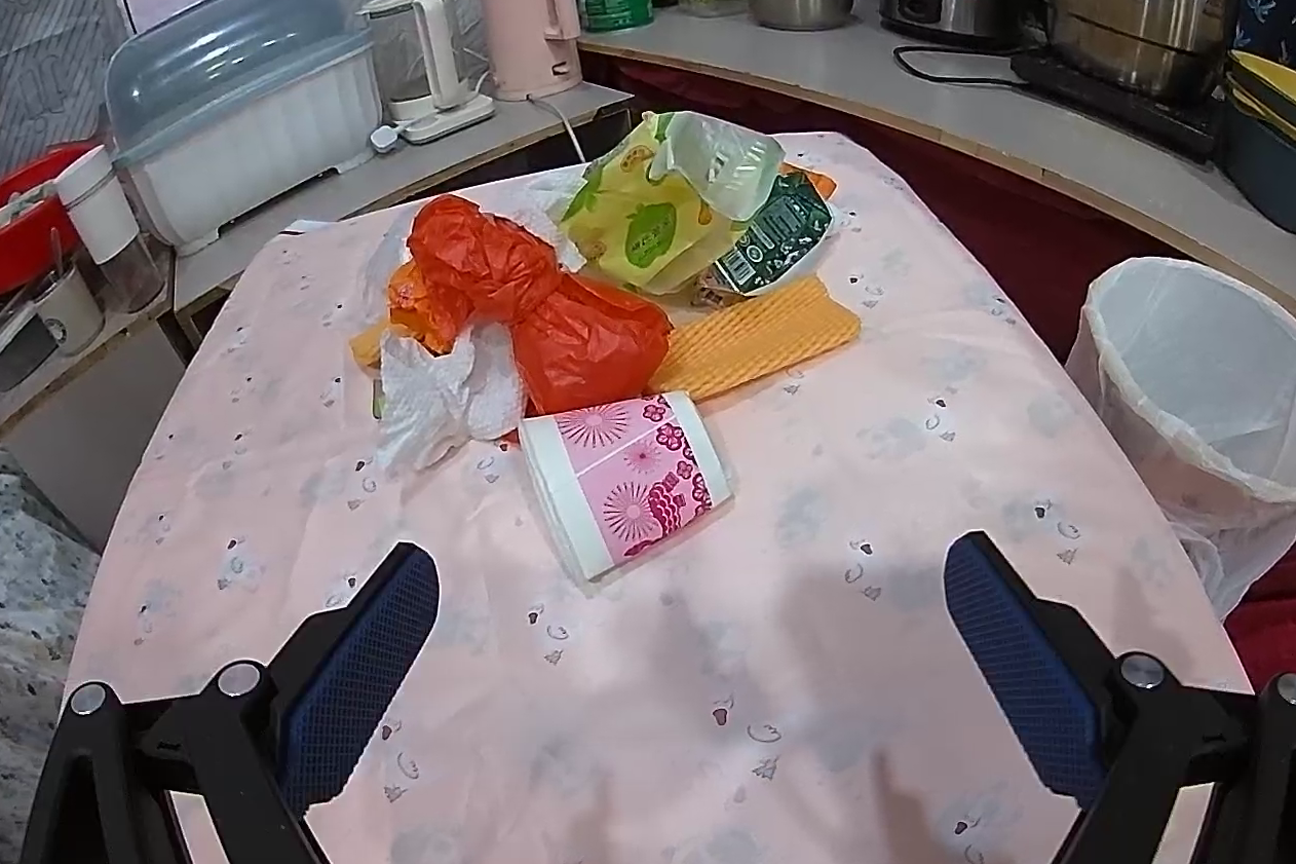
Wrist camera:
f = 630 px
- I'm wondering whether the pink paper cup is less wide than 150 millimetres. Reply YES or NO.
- YES
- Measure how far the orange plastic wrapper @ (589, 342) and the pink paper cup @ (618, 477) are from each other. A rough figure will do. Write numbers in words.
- seventy-four millimetres
